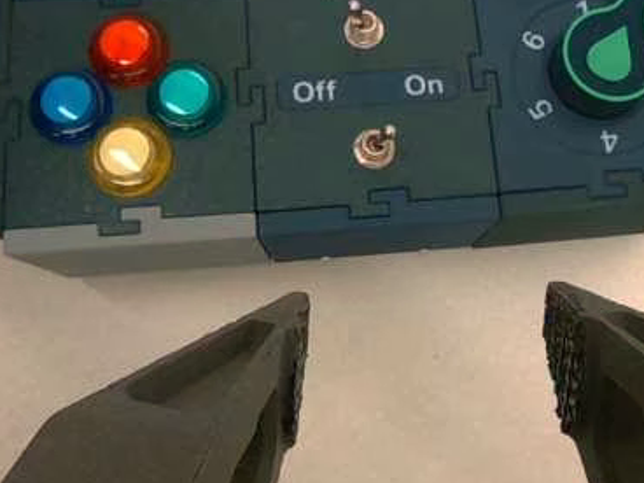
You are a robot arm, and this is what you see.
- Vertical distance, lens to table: 37.8 centimeters
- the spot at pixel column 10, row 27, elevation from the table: 8.6 centimeters
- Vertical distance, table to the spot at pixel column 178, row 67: 8.8 centimeters
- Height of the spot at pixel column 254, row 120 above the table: 8.6 centimeters
